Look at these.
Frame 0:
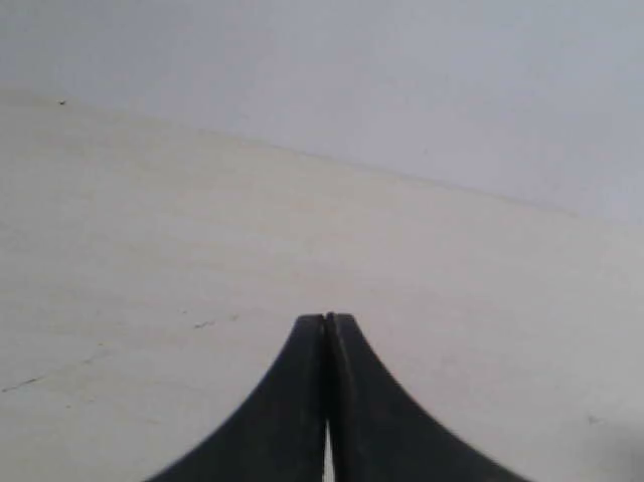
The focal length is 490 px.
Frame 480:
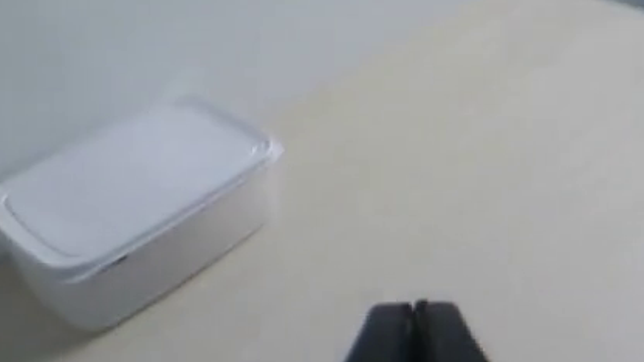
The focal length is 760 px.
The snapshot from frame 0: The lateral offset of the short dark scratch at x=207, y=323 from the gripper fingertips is 0.09 m to the left.
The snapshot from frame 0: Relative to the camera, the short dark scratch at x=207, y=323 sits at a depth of 0.37 m.
